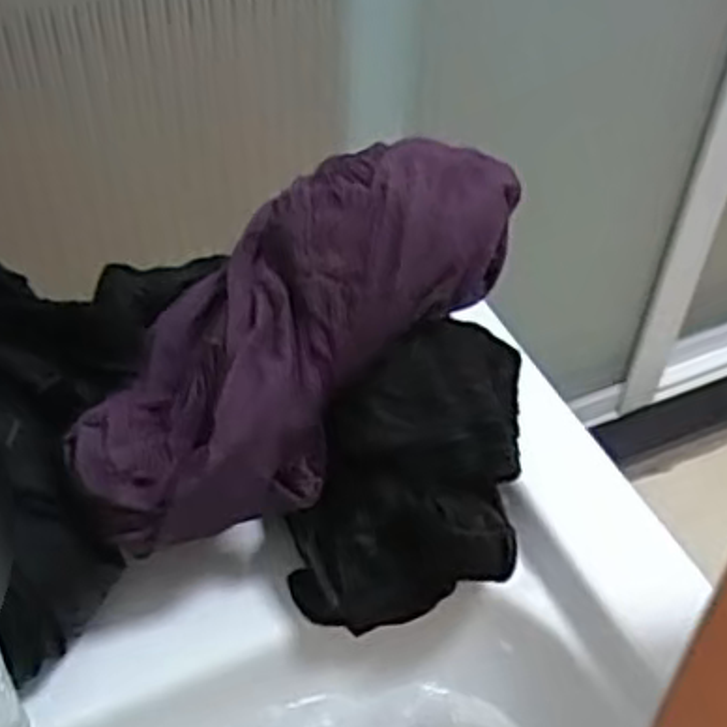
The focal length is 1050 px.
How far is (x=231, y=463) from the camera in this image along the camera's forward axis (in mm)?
447

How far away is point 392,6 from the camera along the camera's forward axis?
3.268ft

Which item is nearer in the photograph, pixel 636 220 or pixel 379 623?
pixel 379 623

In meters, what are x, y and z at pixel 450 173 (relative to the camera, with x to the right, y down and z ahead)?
(0.041, -0.090, 0.499)

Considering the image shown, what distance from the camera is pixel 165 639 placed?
0.500 metres

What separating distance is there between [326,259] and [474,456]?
0.382 feet

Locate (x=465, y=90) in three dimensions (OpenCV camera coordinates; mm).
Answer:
(108, -290, 1118)

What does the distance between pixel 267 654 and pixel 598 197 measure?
0.925m

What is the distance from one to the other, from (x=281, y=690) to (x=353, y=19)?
2.283 ft

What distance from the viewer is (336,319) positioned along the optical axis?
0.466 meters

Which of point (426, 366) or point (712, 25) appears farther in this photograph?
point (712, 25)

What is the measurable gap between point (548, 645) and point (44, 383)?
28.1 cm

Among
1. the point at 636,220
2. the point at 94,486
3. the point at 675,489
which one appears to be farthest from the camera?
the point at 675,489

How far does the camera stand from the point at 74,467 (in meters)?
0.452

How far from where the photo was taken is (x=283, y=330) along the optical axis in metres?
0.464

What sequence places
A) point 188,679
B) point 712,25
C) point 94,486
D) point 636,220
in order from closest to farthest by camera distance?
point 94,486
point 188,679
point 712,25
point 636,220

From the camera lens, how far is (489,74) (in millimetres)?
1112

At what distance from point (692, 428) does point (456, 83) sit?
2.413 ft

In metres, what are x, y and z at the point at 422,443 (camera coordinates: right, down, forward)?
(0.027, 0.037, 0.485)

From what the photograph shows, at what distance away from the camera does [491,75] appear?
1.114 meters

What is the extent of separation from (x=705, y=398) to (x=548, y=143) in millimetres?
592

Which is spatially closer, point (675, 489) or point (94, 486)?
point (94, 486)

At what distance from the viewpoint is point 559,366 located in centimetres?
149.8
